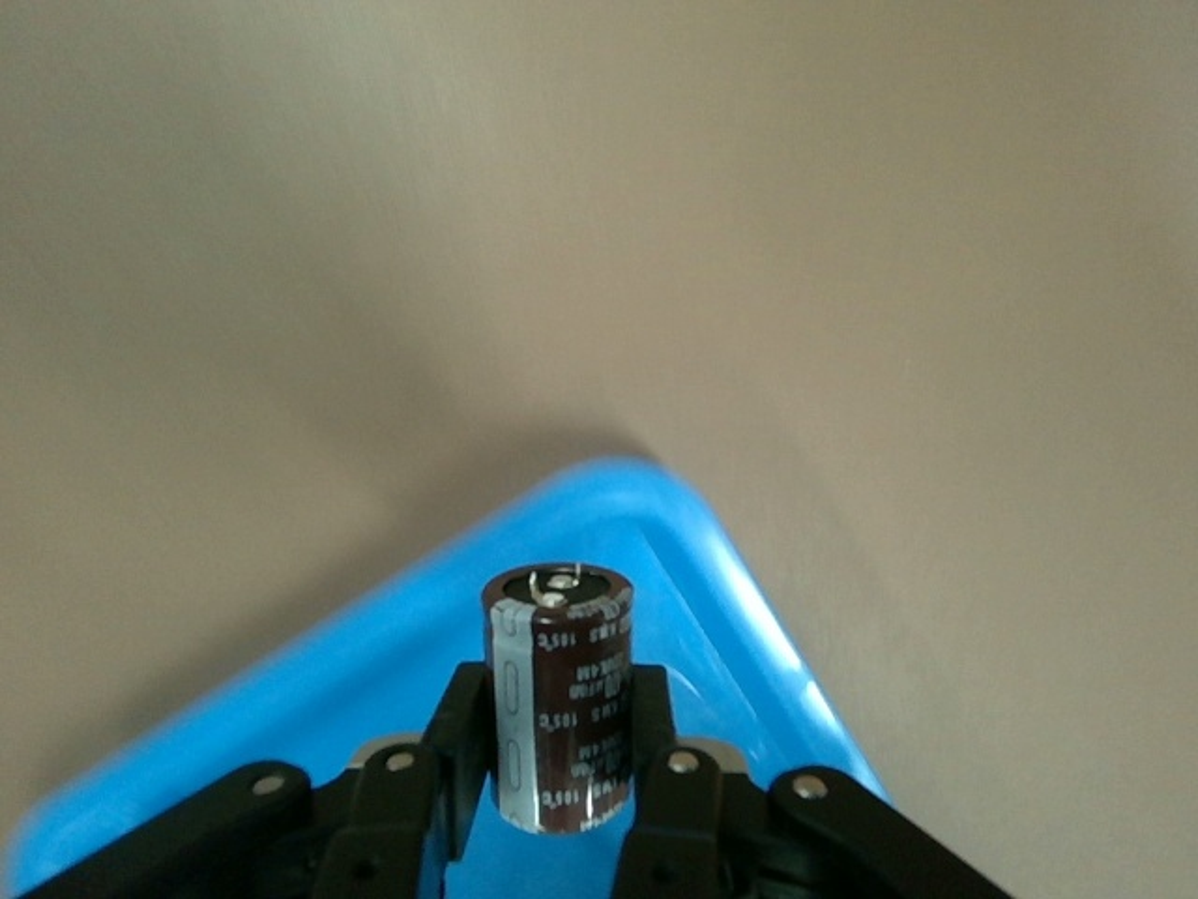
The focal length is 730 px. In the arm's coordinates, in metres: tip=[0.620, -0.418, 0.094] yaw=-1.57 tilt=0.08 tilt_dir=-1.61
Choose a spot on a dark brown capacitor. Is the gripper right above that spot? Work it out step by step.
Dark brown capacitor: at (558, 690)
Spot straight below the gripper: (559, 731)
Offset right in the picture: about 0.000 m
Offset up in the picture: about 0.023 m
Picture right, in the arm's axes = (cos(yaw), sin(yaw)) = (cos(-1.57), sin(-1.57)) = (0.001, -1.000)
Picture up, in the arm's axes = (-sin(yaw), cos(yaw)) = (1.000, 0.001)
Move = offset right * picture right + offset up * picture up = 0.000 * (0.001, -1.000) + 0.023 * (1.000, 0.001) = (0.023, 0.000) m
New position = tip + move = (0.620, -0.418) + (0.023, 0.000) = (0.643, -0.418) m
Distance to move = sqrt(0.023^2 + 0.000^2) = 0.023 m
Lined up (within 0.02 m)? 0.023 >= 0.02, so no
